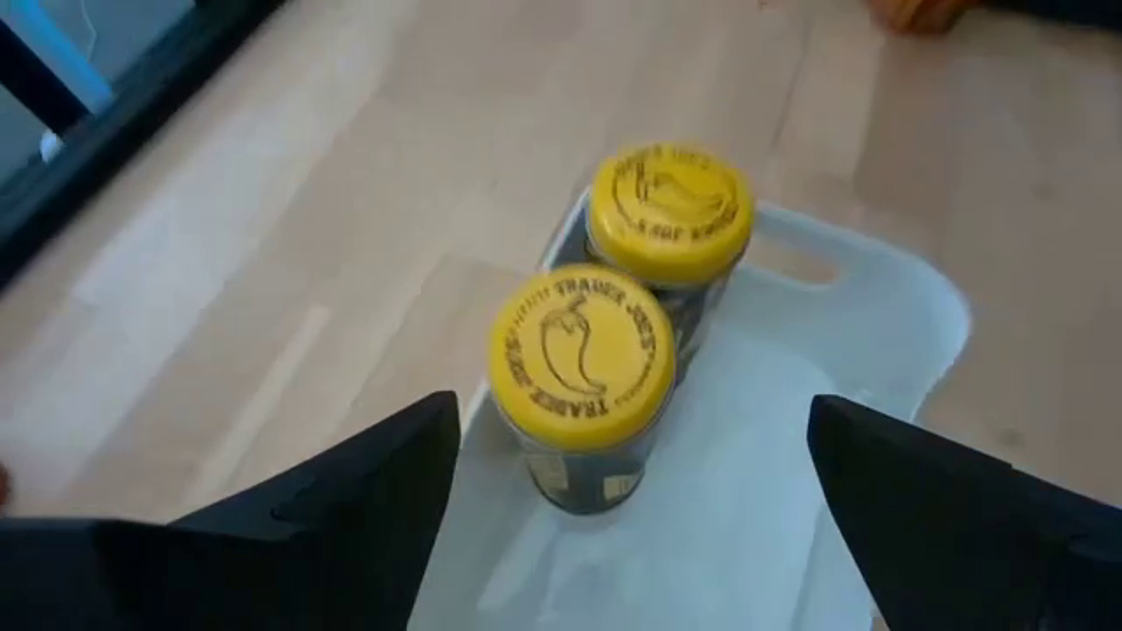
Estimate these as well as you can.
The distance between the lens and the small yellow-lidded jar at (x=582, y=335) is 14.5cm.
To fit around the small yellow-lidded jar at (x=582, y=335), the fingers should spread 4.4cm.
